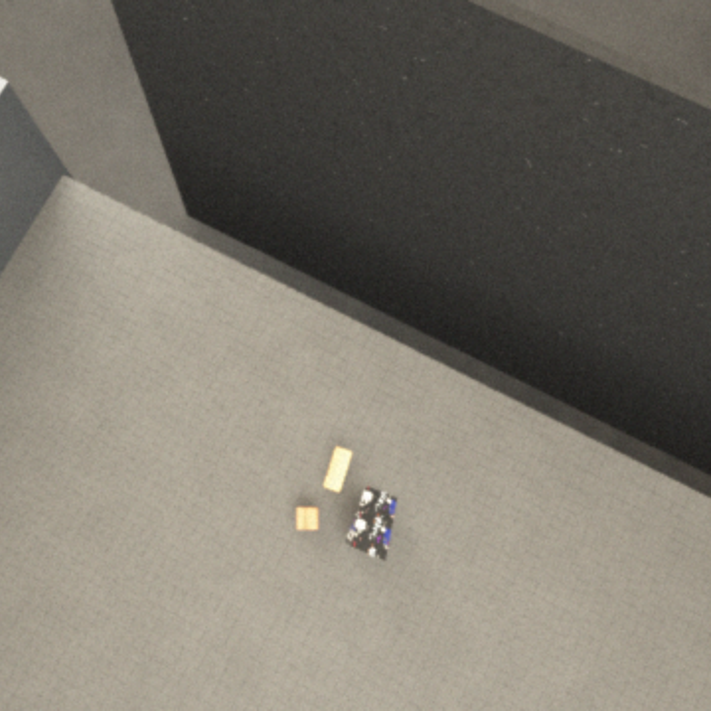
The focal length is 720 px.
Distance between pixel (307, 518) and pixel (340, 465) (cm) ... 10
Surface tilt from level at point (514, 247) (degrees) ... 90
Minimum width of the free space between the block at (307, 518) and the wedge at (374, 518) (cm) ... 5
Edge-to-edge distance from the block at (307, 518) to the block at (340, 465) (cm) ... 4
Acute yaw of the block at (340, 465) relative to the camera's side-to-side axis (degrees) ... 73
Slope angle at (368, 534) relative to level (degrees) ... 51
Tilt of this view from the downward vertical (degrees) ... 12
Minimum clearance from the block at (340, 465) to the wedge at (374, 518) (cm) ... 4
